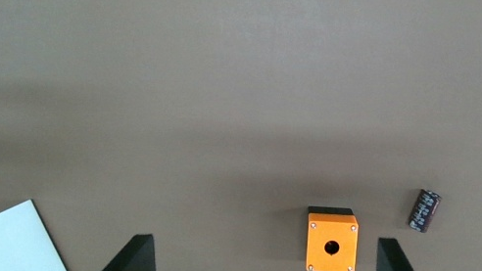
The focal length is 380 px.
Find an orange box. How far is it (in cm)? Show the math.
Location: (332, 227)
Endpoints: (307, 239), (356, 241)
Apparent span = √((356 − 307)² + (241 − 239)²) = 49 px
Real span ≈ 7.2 cm
Depth = focal length × real span ÷ apparent span = 380 × 7.2 ÷ 49 = 55.8 cm
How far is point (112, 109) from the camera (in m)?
0.598
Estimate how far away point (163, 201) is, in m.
0.613
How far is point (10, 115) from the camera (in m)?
0.600
